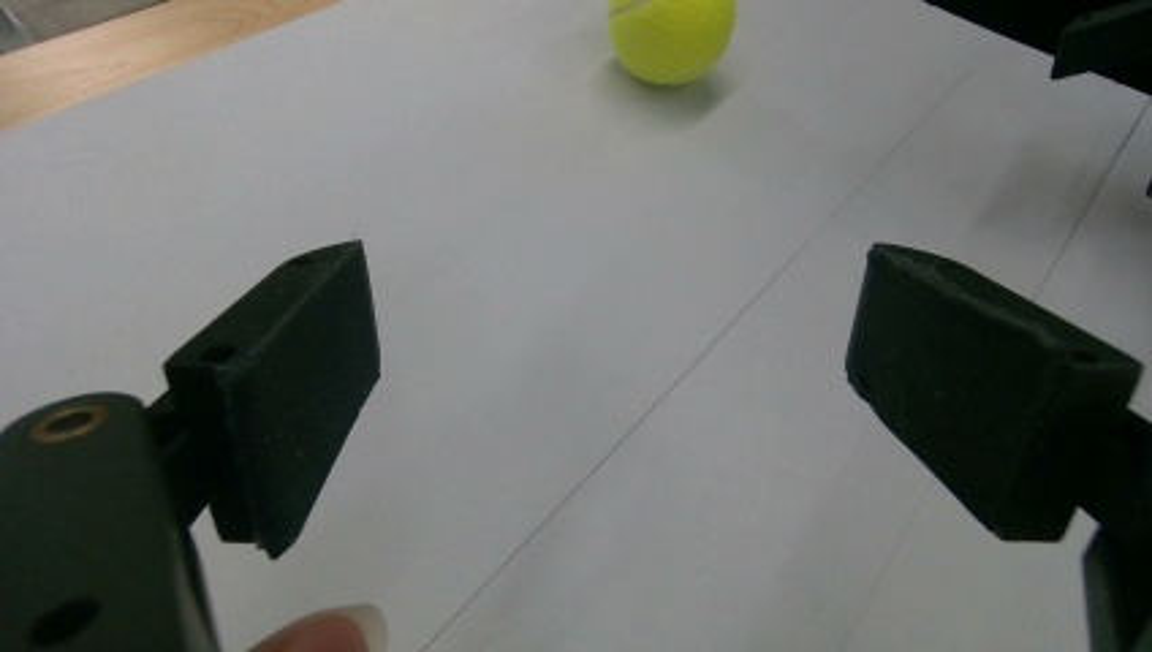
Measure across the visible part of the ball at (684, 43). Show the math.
True span: about 5.8 cm
Edges: (612, 43), (726, 43)
Span in pixels = 726 - 612 = 114 px
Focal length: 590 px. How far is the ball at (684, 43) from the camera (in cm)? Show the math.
Distance = focal length * true span / span in pixels = 590 * 5.8 / 114 = 30.0 cm
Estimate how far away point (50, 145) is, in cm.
26.3
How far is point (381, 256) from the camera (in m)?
0.245
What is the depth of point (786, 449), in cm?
21.6
